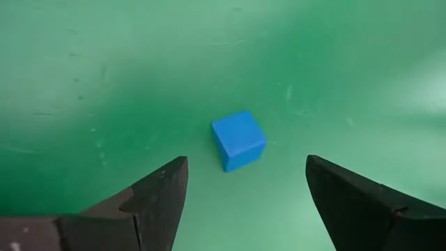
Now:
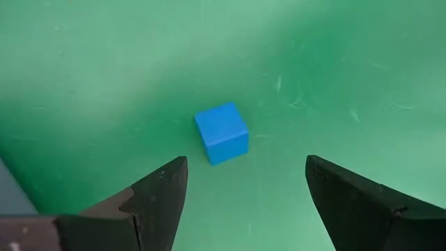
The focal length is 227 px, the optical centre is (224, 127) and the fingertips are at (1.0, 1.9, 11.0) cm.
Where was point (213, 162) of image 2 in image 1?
[228, 169]
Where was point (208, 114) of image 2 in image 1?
[226, 122]
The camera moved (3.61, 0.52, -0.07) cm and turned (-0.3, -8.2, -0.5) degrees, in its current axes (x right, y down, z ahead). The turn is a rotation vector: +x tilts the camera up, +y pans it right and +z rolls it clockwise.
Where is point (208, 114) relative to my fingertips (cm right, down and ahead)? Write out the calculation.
Match in image 1: (226, 122)
Lens distortion: small
Without the rotation = (226, 122) rotated by (0.3, 8.2, 0.5) degrees = (259, 121)
Parallax in x = 259 - 208 = 51 px
Pixels from centre = 259 - 224 = 35 px
Depth = (focal length × move right - pixels from centre × move ahead) / parallax = (227 × 3.61 - 35 × (-0.07)) / 51 = (819.47 - (-2.45)) / 51 = 821.92 / 51 = 16.1 cm
Right of the camera = (x - centre x) × depth / focal length = (208 - 224) × 16.1 / 227 = -1.1 cm
Down from the camera = (y - centre y) × depth / focal length = (114 - 127) × 16.1 / 227 = -0.9 cm
Offset = (right, down, depth) - fingertips = (-1.1, -0.9, 16.1) - (1.0, 1.9, 11.0) = (-2.1, -2.8, 5.1) cm
If I closed now, would that point be between the fingertips? no
